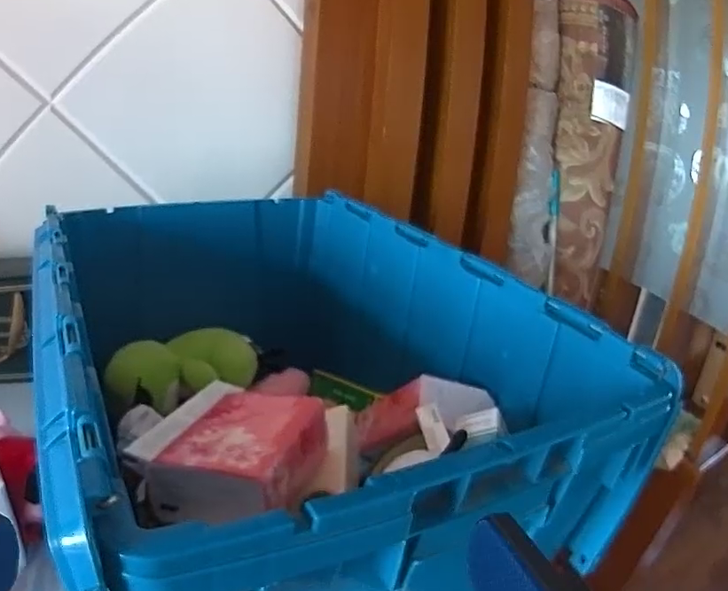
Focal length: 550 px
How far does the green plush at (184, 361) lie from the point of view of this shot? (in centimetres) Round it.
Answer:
64 cm
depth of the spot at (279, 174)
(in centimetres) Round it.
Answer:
102 cm
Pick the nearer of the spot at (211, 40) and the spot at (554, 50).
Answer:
the spot at (211, 40)
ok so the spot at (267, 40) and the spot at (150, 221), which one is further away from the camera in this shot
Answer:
the spot at (267, 40)
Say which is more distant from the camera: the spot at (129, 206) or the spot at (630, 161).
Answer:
the spot at (630, 161)
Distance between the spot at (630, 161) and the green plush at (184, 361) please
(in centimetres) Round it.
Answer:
121 cm
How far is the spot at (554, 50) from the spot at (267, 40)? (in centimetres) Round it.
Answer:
66 cm
